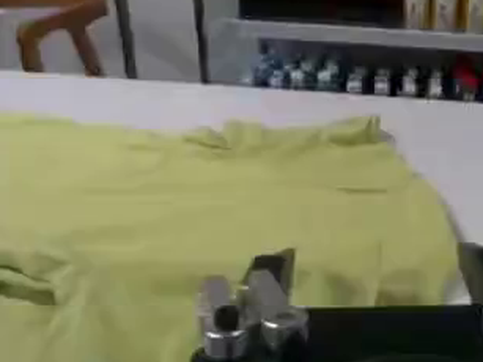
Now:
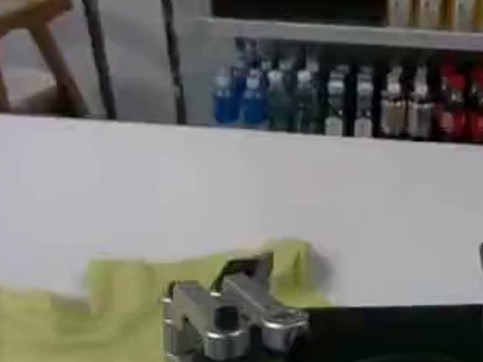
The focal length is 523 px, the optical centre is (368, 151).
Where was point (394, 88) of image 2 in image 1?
[409, 89]
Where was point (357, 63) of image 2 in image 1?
[374, 66]
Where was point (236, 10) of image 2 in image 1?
[263, 12]
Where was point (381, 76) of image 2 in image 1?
[397, 77]
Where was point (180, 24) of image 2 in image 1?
[209, 26]
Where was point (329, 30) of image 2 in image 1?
[349, 31]
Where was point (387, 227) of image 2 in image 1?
[400, 160]
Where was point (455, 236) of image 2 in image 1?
[460, 167]
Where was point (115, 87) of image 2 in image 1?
hidden
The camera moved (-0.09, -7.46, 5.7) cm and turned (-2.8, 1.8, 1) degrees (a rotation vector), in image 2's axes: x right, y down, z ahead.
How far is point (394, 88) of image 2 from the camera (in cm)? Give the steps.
Match in image 1: (409, 89)
Lens distortion: small
Without the rotation = (409, 89) rotated by (2.8, -1.8, -1) degrees = (391, 62)
Parallax in y = 62 - 88 = -26 px
Pixels from centre = 62 - 151 = -89 px
Depth = (focal length × move down - pixels from centre × move ahead) / parallax = (523 × (-7.46) - (-89) × 5.7) / (-26) = (-3901.58 - (-507.3)) / (-26) = -3394.28 / (-26) = 130.5 cm
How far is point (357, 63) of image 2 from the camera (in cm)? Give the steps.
Match in image 1: (374, 66)
Lens distortion: small
Without the rotation = (374, 66) rotated by (2.8, -1.8, -1) degrees = (356, 40)
Parallax in y = 40 - 63 = -23 px
Pixels from centre = 40 - 151 = -111 px
Depth = (focal length × move down - pixels from centre × move ahead) / parallax = (523 × (-7.46) - (-111) × 5.7) / (-23) = (-3901.58 - (-632.7)) / (-23) = -3268.88 / (-23) = 142.1 cm
